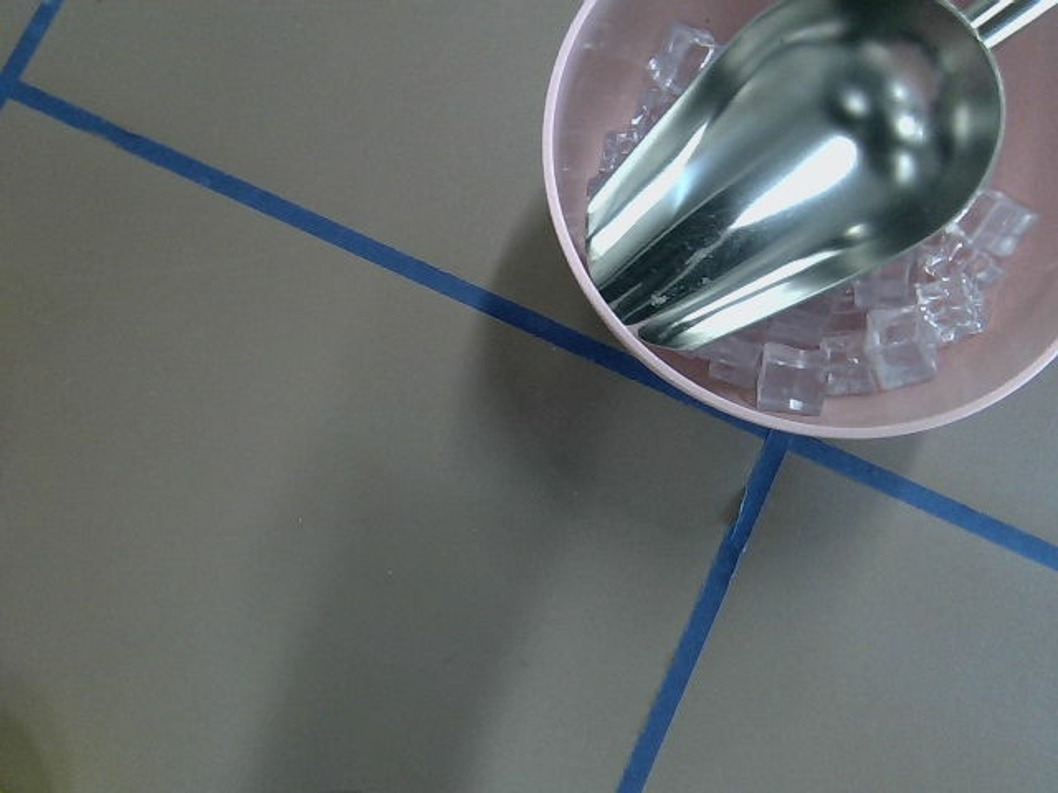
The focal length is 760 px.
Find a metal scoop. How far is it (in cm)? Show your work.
Pixel: (792, 167)
Edges: (727, 48), (920, 241)
Size in pixels = √((920 - 727)² + (241 - 48)²) = 273 px
Actual size ≈ 9.7 cm
Distance from the camera = focal length · actual size / size in pixels = 760 · 9.7 / 273 = 27.0 cm
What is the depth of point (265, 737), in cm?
32.9
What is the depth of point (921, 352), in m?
0.294
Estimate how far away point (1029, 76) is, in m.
0.287
